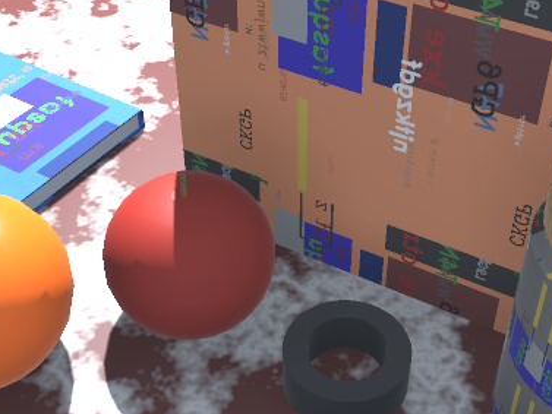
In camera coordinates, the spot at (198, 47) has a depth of 381 mm.
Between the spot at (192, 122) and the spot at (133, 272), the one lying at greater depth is the spot at (192, 122).
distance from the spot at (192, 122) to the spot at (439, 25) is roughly 136 mm
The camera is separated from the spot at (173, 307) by 353 mm.
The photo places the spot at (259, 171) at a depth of 407 mm.
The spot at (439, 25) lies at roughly 314 mm from the camera.
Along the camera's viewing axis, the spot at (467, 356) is 381 mm out.
